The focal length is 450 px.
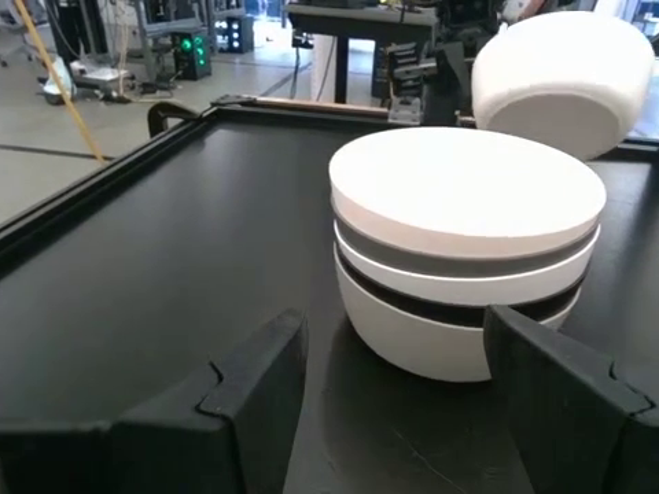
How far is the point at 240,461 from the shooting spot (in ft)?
0.207

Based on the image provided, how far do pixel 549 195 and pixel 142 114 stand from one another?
4357 mm

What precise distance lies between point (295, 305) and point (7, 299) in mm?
209

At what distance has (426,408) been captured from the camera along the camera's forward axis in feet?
0.843

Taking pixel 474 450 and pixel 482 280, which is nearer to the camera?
pixel 482 280

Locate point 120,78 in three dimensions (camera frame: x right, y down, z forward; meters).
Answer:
(-2.076, -1.674, 4.547)

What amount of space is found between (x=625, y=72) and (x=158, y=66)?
18.075 feet

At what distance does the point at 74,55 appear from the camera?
4.828 metres

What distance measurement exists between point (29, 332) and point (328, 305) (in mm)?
202

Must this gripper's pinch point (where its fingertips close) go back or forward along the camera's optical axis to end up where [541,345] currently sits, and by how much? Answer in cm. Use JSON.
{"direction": "back", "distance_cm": 3.0}

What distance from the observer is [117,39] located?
495.4cm

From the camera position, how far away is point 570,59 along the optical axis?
0.333 metres

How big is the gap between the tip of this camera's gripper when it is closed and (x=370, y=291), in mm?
136

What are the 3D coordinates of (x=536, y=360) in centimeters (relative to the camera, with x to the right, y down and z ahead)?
(3.8, 2.1, 7.8)

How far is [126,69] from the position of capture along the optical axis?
492.4cm

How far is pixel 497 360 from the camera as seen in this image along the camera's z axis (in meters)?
0.096

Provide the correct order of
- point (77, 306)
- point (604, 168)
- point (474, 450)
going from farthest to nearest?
point (604, 168) > point (77, 306) > point (474, 450)

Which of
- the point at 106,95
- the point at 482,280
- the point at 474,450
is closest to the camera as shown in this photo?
the point at 482,280

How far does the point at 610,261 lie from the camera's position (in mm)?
401

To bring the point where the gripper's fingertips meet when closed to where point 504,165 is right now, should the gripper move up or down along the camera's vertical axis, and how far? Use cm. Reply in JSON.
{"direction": "up", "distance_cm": 6.8}

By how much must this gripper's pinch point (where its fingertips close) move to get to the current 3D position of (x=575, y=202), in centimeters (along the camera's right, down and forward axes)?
(10.2, -4.2, 9.9)

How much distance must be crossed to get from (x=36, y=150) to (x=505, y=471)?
375.9cm

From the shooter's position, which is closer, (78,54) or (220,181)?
(220,181)

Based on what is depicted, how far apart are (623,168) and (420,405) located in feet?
1.859

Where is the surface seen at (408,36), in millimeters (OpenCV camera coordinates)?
(198, -525, 1096)

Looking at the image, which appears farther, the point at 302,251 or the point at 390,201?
the point at 302,251

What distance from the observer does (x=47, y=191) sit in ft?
8.654
